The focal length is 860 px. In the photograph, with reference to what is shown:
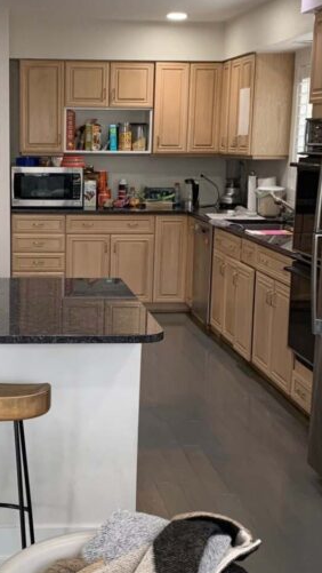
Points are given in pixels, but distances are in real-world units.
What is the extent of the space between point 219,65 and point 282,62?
1.27 m

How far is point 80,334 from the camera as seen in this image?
2779 mm

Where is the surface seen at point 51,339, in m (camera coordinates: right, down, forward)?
(-0.35, 0.17, 2.76)

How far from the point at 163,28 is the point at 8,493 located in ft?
18.3

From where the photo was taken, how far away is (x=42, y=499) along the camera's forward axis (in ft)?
10.1

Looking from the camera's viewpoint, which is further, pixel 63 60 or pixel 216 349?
pixel 63 60

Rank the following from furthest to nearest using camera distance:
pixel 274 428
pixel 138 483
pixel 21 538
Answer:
pixel 274 428
pixel 138 483
pixel 21 538

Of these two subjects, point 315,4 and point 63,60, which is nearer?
point 315,4

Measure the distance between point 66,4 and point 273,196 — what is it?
220cm

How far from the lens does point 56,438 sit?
121 inches

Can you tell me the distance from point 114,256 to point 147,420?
310cm

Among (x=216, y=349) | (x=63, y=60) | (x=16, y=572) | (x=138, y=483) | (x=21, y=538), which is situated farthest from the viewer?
(x=63, y=60)

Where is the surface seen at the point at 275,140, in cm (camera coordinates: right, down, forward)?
(89, -113, 667)

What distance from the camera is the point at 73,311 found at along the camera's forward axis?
10.2 ft

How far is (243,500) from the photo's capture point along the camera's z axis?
3.71 meters

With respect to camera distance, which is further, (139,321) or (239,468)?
(239,468)

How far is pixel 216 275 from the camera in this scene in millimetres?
6709

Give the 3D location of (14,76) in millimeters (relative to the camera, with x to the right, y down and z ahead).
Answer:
(-1312, -1878, 7768)

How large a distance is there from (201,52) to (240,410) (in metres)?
3.95

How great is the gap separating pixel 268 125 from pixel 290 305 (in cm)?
220

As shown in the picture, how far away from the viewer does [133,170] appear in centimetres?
827

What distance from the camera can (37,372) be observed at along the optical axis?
303 centimetres

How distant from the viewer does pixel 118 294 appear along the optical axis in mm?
3461
